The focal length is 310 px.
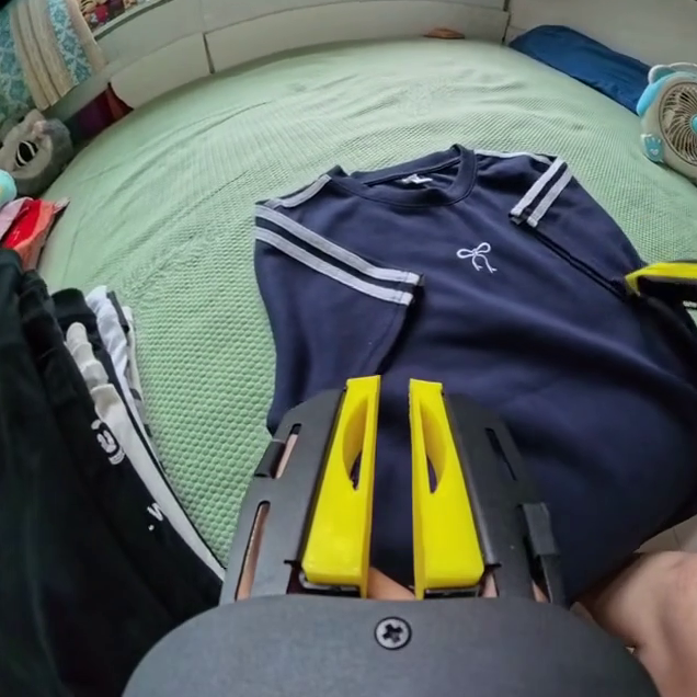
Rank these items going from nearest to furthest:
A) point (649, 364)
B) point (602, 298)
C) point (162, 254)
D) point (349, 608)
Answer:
point (349, 608)
point (649, 364)
point (602, 298)
point (162, 254)

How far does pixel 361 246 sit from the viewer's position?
0.384 metres

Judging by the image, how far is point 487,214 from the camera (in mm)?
389

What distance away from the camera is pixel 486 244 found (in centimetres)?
36.8

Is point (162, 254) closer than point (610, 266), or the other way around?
point (610, 266)

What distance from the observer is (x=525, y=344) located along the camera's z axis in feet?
0.988

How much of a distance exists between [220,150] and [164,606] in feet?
2.465

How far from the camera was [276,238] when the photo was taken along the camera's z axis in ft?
1.229

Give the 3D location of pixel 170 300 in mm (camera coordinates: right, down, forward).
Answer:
(-242, -71, 387)

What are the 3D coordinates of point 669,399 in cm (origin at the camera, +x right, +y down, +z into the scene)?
(38.5, 4.4, 23.5)

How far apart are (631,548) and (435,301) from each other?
0.390 meters

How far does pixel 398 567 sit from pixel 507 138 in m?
0.731

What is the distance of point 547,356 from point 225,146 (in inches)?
28.73

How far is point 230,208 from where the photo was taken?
45.7 centimetres

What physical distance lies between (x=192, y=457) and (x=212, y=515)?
0.064 metres

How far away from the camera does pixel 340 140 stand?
52.1 cm

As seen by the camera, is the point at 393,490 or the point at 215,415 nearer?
the point at 393,490

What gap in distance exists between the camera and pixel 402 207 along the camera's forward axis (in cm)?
40.7

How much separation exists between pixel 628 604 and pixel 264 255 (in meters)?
0.622

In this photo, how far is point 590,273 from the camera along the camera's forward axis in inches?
12.90

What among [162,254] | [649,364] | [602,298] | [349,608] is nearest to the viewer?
[349,608]

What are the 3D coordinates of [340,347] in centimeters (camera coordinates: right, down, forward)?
(-0.9, -0.1, 32.4)
